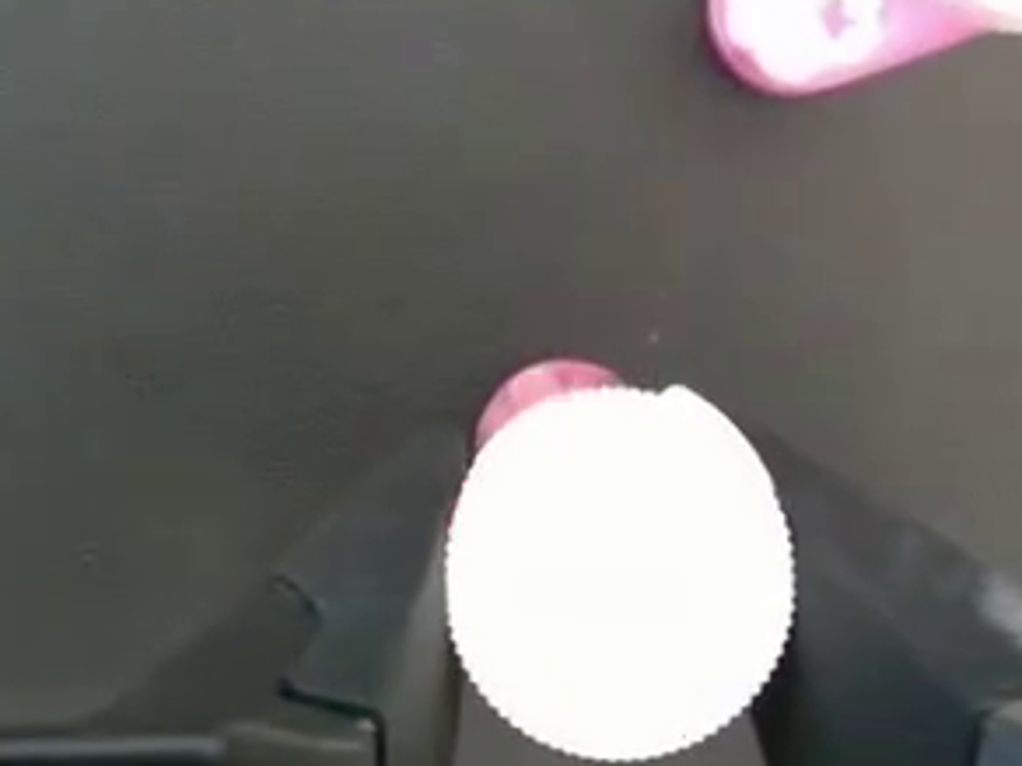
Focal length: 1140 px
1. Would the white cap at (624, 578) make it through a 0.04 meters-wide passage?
Yes
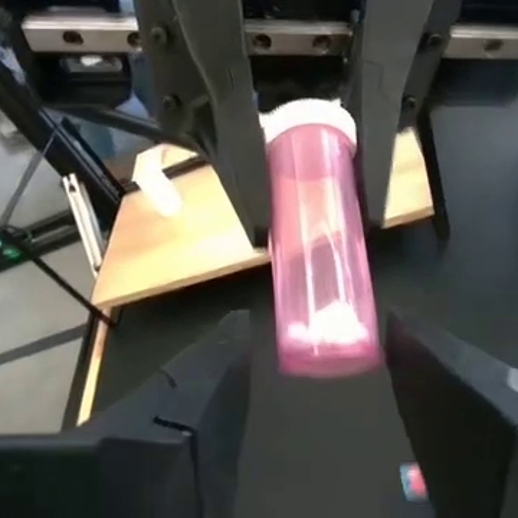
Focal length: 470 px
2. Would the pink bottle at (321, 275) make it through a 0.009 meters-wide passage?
No
